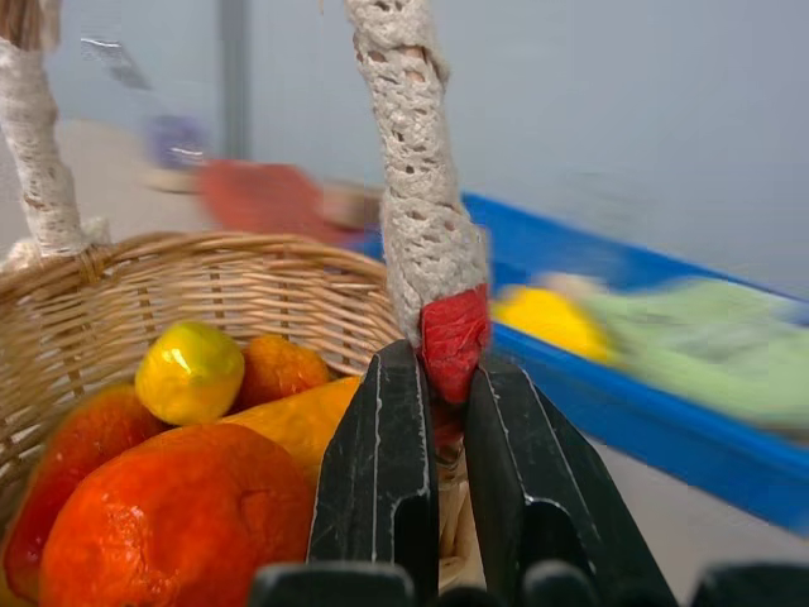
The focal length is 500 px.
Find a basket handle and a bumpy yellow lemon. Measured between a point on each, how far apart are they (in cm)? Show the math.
Basket handle: at (29, 22), depth ≈ 16.9 cm
Bumpy yellow lemon: at (190, 376), depth ≈ 18.7 cm
Difference across the image ≈ 13.2 cm
Depth difference = 18.7 - 16.9 = 1.8 cm
Total distance = √(difference across the image² + depth difference²) = √(13.2² + 1.8²) = 13.3 cm
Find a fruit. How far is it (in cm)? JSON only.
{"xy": [172, 525], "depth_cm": 10.6}
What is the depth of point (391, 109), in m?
0.087
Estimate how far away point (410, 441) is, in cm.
6.5
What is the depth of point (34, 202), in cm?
18.7
